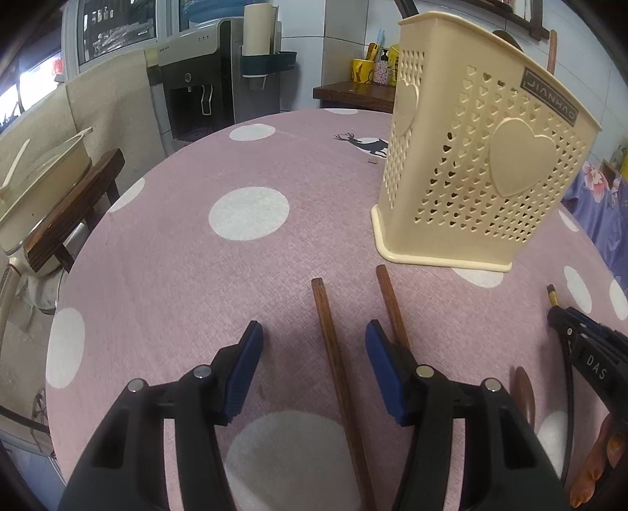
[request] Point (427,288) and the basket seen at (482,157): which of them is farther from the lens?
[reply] Point (427,288)
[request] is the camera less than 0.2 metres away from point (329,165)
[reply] Nope
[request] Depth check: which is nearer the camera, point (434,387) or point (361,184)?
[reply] Point (434,387)
